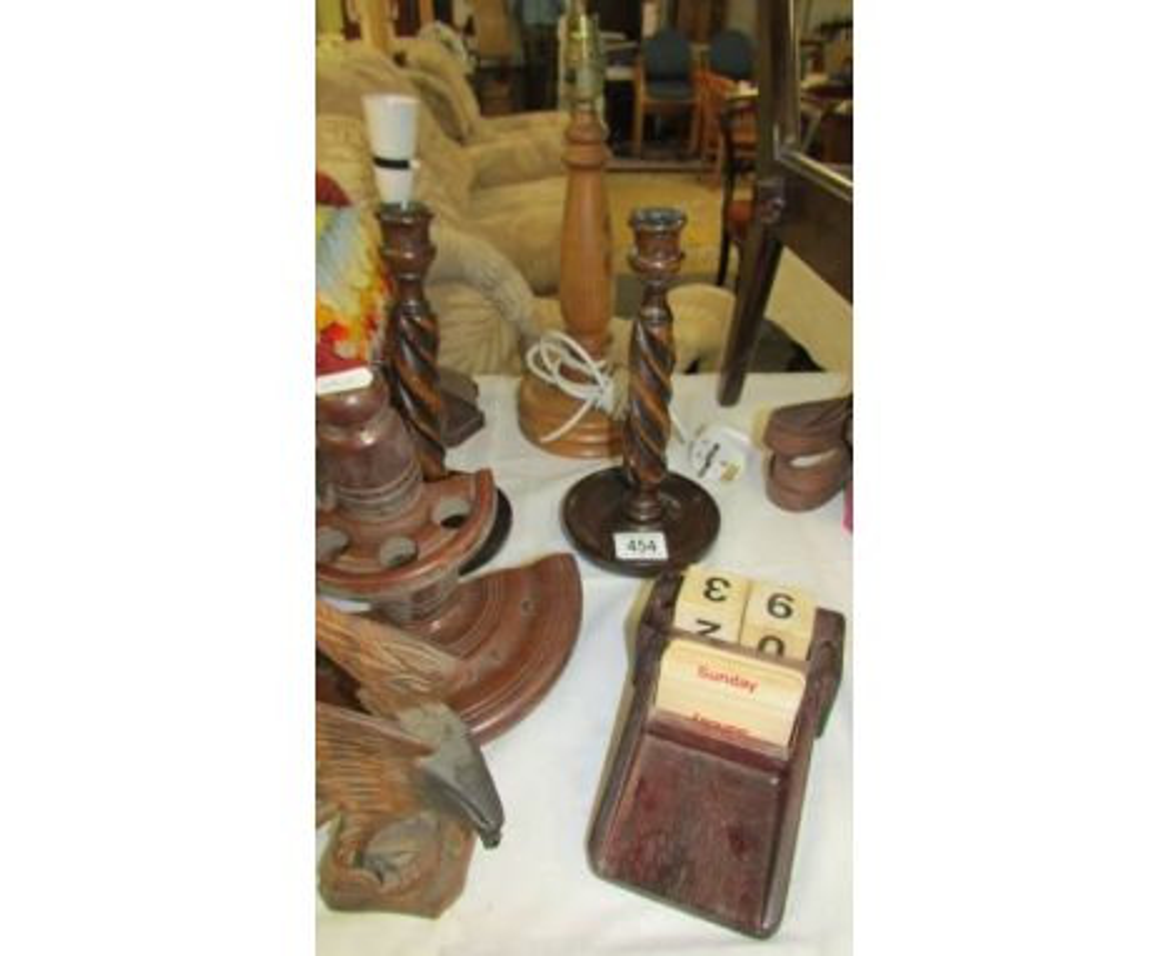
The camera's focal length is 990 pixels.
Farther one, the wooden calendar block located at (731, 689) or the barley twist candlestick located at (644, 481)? The barley twist candlestick
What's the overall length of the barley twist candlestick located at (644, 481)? Approx. 28.9 cm
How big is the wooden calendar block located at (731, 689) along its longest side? Approx. 8.4 cm
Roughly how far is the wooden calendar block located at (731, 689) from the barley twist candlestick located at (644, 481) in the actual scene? Approx. 24.3 cm
